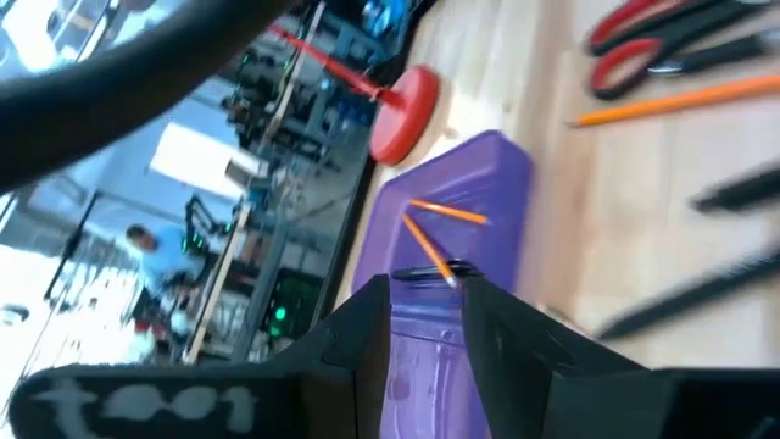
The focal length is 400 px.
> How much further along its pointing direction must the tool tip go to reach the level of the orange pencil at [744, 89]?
About 10.3 cm.
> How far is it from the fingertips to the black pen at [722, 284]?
About 14.3 cm.
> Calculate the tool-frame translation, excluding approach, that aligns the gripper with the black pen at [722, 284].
Right 13.0 cm, down 2.6 cm.
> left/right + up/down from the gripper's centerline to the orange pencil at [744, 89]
Right 15.9 cm, up 5.2 cm.
